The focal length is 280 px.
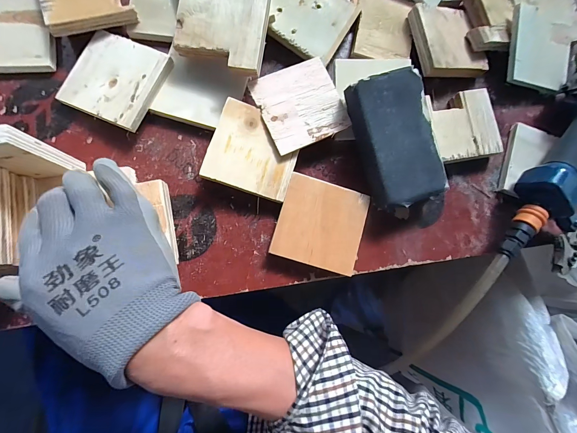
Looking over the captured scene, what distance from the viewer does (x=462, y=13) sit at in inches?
13.43

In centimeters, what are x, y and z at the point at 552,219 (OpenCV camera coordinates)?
(31.5, 0.4, 33.2)

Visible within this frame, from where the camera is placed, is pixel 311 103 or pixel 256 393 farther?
pixel 311 103

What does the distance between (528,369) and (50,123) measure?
62.8 centimetres

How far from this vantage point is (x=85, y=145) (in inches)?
12.06

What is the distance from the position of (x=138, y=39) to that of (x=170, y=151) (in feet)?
0.441

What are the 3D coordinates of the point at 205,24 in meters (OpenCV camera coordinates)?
(-0.084, -0.195, 0.287)

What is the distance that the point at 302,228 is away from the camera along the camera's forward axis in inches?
11.80

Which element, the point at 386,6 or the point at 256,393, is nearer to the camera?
the point at 256,393

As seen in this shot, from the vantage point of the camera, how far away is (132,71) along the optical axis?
0.301m

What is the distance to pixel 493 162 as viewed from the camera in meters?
0.340

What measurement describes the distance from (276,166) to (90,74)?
22.0cm

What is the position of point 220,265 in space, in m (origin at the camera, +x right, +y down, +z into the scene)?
(-0.071, 0.052, 0.304)

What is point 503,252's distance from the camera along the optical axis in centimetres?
29.5

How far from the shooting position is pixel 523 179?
313 mm

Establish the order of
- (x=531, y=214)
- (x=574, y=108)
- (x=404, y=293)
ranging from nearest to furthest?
1. (x=531, y=214)
2. (x=574, y=108)
3. (x=404, y=293)

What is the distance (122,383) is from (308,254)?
181mm

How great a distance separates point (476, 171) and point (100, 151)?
0.428 meters

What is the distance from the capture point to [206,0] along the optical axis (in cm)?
28.8

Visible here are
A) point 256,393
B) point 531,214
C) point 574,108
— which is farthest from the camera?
point 574,108

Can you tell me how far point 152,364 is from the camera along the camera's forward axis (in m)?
0.195

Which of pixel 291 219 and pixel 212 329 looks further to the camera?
pixel 291 219

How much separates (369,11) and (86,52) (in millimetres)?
323
